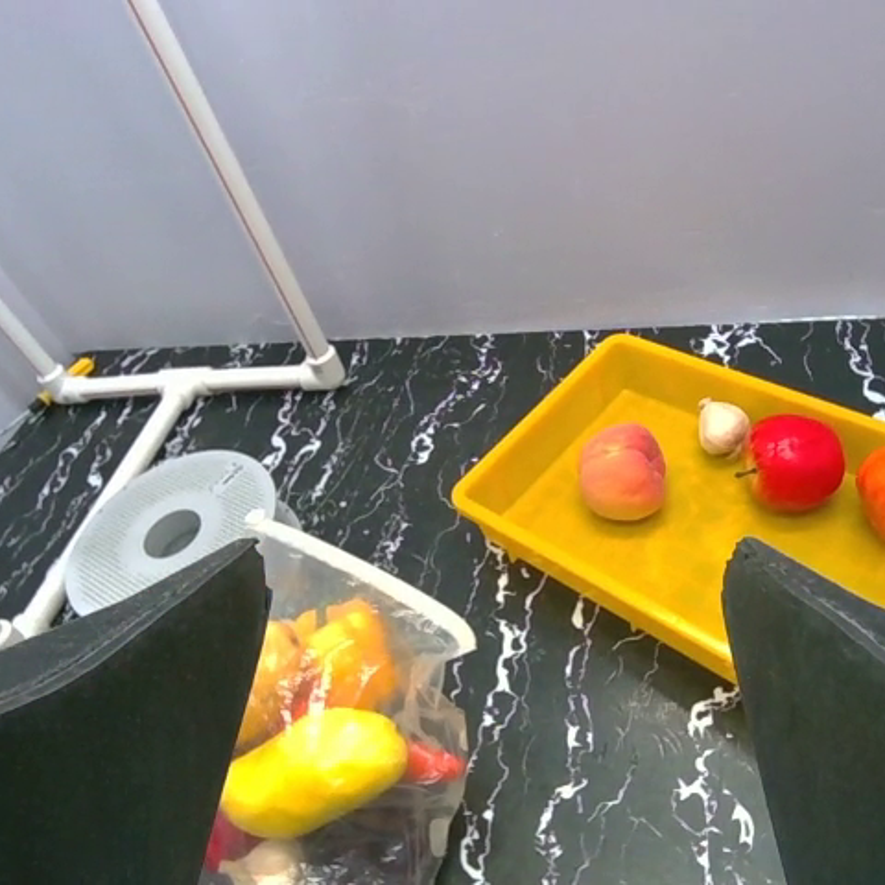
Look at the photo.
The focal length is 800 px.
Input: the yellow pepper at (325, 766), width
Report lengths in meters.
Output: 0.058
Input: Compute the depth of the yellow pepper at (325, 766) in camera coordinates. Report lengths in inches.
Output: 18.1
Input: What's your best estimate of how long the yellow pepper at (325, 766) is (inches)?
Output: 4.5
